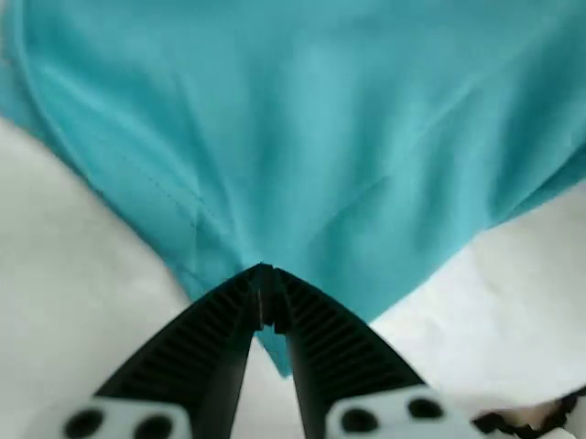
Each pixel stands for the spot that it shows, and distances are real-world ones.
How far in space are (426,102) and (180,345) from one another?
104 millimetres

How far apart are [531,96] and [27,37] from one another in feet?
0.52

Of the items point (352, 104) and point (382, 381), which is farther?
point (352, 104)

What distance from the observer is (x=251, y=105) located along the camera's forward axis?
131 mm

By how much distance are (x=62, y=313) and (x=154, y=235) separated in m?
0.06

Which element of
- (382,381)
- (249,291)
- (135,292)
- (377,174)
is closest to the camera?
(382,381)

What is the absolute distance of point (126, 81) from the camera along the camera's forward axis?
0.13m

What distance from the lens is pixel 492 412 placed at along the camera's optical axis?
9.21 inches

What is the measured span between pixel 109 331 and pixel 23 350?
0.04 metres

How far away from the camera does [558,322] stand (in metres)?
0.20

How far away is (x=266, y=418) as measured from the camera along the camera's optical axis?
8.37 inches

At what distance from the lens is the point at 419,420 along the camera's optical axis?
0.241 feet

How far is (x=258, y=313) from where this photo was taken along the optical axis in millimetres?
119

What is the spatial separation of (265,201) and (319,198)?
0.02m

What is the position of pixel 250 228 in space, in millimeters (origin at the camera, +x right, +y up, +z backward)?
(-15, -3, -145)

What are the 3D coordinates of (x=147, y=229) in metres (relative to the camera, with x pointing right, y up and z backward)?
(-0.050, -0.003, -0.143)

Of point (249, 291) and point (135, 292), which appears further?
point (135, 292)

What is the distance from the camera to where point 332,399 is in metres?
0.08

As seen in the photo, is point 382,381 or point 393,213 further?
point 393,213

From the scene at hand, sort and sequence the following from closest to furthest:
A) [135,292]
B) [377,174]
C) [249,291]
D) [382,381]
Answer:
1. [382,381]
2. [249,291]
3. [377,174]
4. [135,292]

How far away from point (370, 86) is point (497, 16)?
0.146ft

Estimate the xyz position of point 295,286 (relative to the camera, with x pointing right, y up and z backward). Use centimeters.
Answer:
(0.1, -2.0, -12.1)

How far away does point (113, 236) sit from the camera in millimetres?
157
